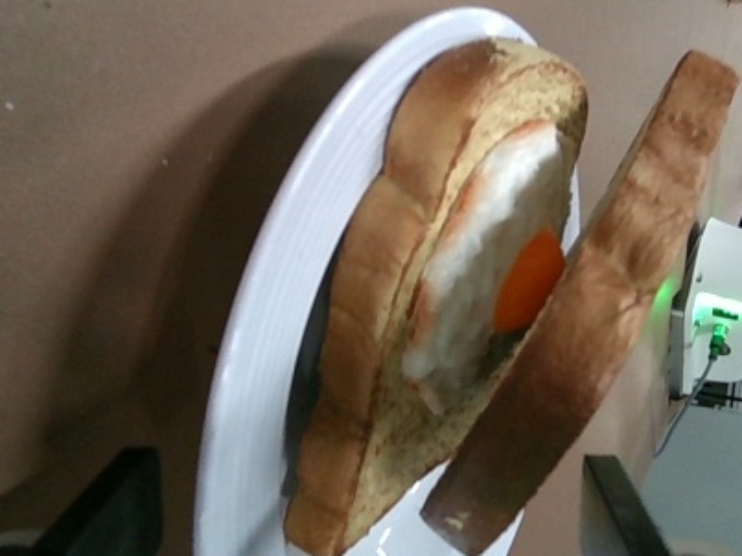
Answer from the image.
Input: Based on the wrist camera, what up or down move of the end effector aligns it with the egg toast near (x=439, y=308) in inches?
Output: Up 1.5 inches.
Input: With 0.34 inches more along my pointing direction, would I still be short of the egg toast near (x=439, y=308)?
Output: Yes.
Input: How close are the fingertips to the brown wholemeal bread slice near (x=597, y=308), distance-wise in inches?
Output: 2.6 inches.
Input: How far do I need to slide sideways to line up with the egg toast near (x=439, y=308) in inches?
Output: Right 0.6 inches.
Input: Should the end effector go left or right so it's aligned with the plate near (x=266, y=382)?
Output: Left.
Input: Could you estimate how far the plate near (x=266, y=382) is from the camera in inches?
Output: 5.7 inches.
